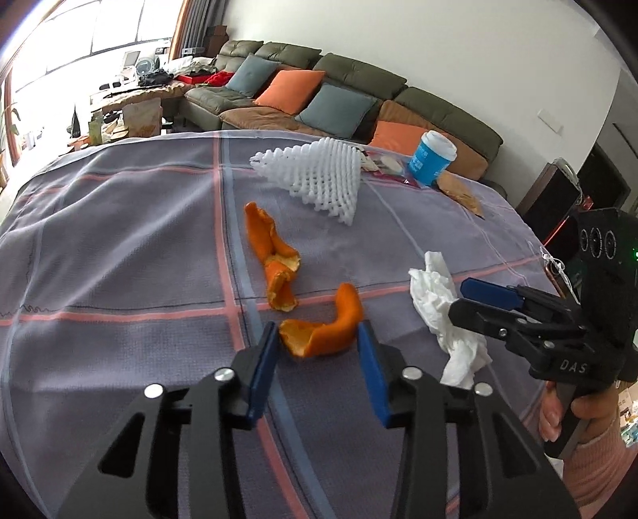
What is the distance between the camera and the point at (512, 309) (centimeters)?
15.5 cm
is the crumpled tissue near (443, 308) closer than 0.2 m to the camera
Yep
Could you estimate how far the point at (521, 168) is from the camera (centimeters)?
107.4 cm
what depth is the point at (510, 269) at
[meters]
0.260 m
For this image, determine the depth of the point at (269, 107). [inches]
56.0 in
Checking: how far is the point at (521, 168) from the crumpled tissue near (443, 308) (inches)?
65.0 in
